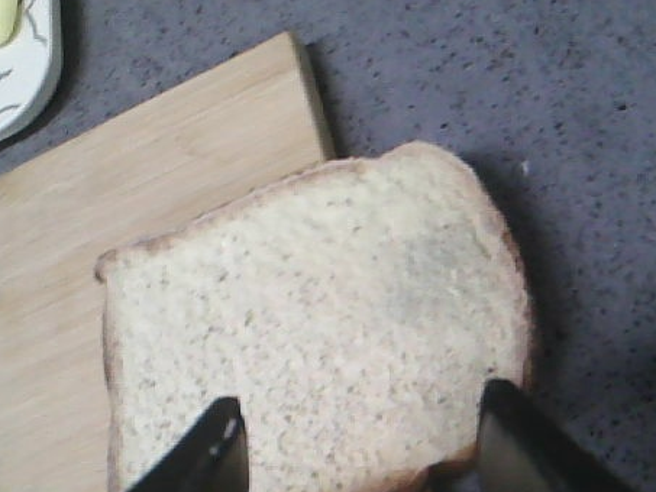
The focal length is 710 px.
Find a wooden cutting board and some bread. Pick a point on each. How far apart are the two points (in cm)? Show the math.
Wooden cutting board: pixel (0, 381), depth ≈ 27.6 cm
Bread: pixel (351, 300), depth ≈ 21.2 cm
Difference in the image plane ≈ 13.9 cm
Depth difference = 27.6 − 21.2 = 6.4 cm
Straight-line distance = √(difference in the image plane² + depth difference²) = √(13.9² + 6.4²) = 15.3 cm
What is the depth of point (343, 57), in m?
0.291
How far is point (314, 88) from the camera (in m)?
0.278
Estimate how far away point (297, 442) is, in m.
0.203
